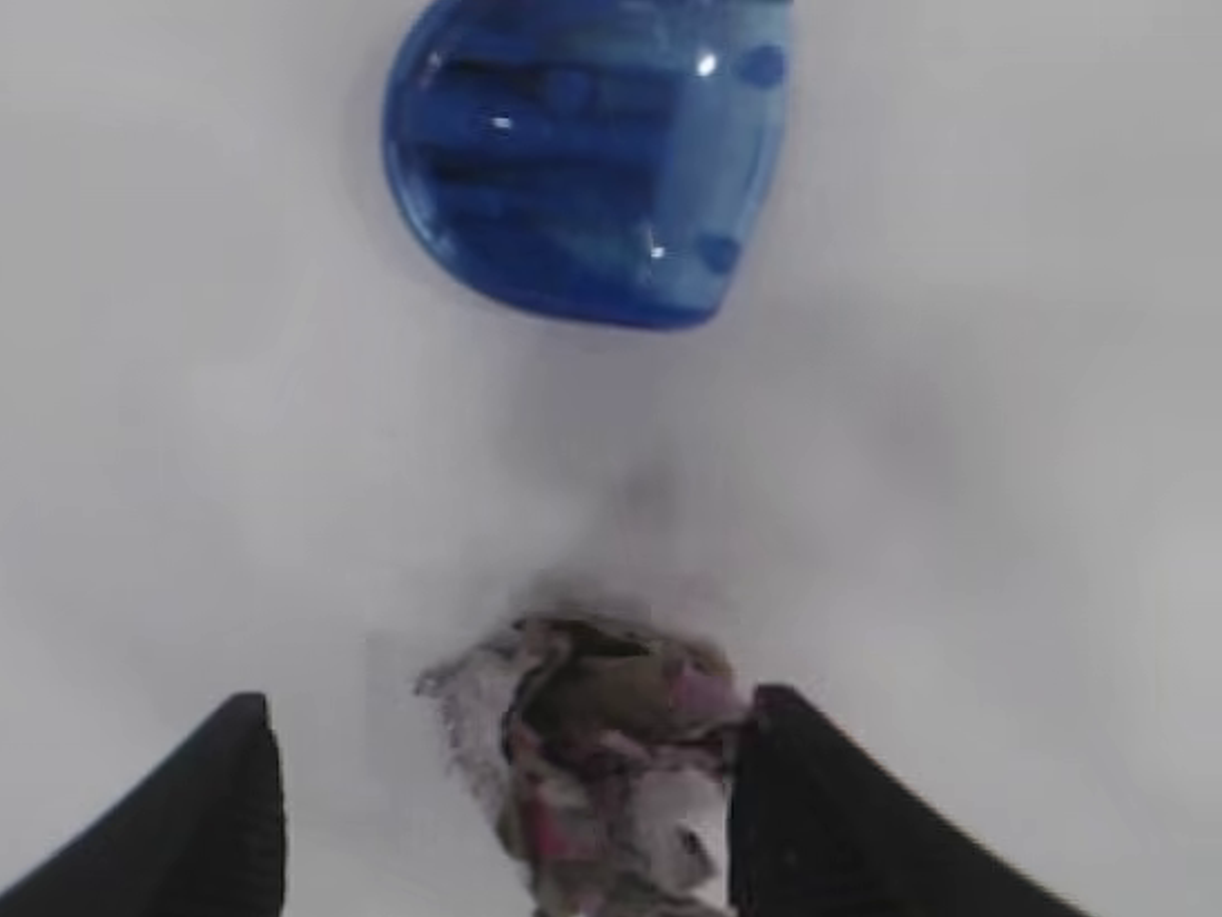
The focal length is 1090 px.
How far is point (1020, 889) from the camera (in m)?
0.079
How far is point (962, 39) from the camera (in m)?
0.121
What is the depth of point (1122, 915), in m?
0.164
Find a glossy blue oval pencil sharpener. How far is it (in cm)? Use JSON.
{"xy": [585, 143], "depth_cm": 10.8}
